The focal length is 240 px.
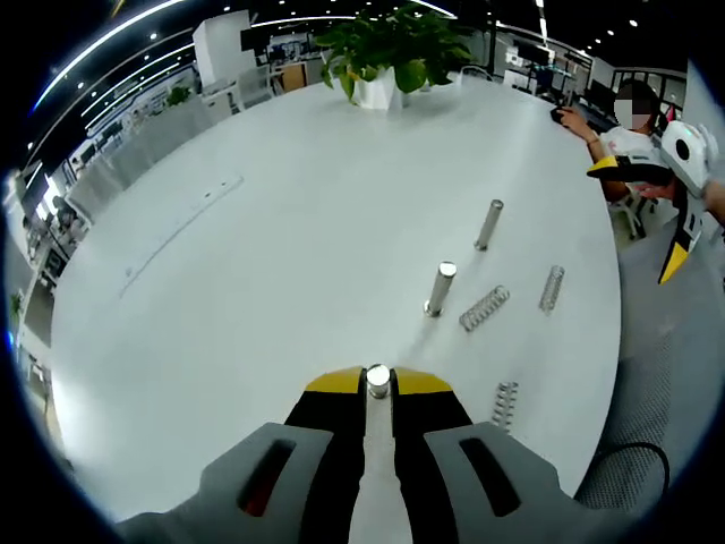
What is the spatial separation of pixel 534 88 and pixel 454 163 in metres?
5.240

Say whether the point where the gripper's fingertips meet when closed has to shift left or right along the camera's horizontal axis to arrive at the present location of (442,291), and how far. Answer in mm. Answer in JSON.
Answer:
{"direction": "right", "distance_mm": 45}

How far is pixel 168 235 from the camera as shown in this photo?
0.275 metres

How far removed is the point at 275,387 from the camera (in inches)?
6.16

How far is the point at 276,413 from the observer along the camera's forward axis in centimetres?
14.4

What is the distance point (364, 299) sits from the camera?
0.201 m

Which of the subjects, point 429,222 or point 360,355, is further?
point 429,222

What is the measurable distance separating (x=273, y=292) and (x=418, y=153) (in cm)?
30.5

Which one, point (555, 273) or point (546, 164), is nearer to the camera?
point (555, 273)

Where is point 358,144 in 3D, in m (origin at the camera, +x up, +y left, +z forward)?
(0.210, 0.025, 0.385)

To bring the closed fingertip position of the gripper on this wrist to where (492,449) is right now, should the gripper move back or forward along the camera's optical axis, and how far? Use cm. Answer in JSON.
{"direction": "back", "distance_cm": 6.7}

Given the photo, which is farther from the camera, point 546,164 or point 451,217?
point 546,164

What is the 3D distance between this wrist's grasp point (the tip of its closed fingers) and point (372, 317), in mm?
77

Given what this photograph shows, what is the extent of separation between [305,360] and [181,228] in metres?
0.298

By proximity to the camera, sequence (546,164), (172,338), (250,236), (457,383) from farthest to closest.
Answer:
(546,164)
(250,236)
(172,338)
(457,383)

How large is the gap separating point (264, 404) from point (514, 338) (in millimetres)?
208

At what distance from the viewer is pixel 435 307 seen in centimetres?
18.0

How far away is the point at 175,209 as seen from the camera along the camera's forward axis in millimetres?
319

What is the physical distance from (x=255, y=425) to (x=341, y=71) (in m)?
0.682

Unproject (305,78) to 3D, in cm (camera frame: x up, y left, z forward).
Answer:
(310.2, 112.7, 302.7)

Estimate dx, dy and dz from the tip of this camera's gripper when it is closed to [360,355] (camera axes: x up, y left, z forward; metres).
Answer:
(-0.010, 0.012, 0.057)

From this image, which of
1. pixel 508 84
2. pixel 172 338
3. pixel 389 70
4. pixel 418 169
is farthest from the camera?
pixel 508 84

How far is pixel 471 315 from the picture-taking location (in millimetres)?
183

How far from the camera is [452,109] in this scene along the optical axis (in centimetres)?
54.1

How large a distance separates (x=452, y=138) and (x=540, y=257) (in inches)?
11.74

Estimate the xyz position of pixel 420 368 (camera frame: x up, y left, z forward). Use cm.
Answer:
(-7.7, -3.6, 16.3)

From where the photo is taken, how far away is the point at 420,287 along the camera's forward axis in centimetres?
20.6
